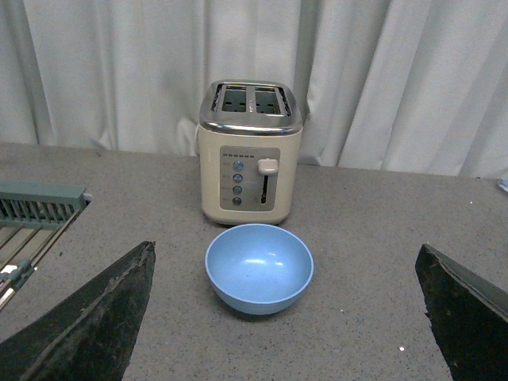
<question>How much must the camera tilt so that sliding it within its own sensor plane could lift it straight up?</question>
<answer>About 32 degrees.</answer>
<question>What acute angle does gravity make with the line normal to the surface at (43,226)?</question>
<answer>About 3 degrees.</answer>
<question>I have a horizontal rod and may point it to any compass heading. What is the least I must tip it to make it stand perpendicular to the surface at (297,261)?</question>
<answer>About 22 degrees.</answer>
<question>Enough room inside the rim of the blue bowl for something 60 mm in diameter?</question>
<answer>Yes.</answer>
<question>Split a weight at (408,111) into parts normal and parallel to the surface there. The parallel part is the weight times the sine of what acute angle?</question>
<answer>About 90 degrees.</answer>
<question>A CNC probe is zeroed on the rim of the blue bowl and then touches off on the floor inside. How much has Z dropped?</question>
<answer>About 55 mm.</answer>
